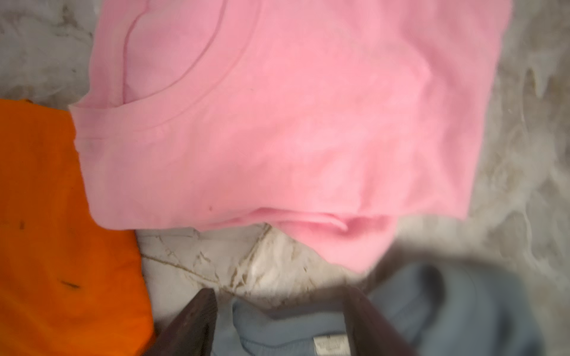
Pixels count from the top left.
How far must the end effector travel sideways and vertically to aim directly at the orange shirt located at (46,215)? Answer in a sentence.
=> Move 0.157 m to the left and 0.010 m up.
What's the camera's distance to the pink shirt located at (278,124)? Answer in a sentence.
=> It's roughly 0.124 m from the lens.
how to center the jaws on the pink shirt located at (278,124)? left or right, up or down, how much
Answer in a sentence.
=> I'd say 0.002 m to the left and 0.063 m up.
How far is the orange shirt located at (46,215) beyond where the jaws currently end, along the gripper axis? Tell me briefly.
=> 0.047 m.
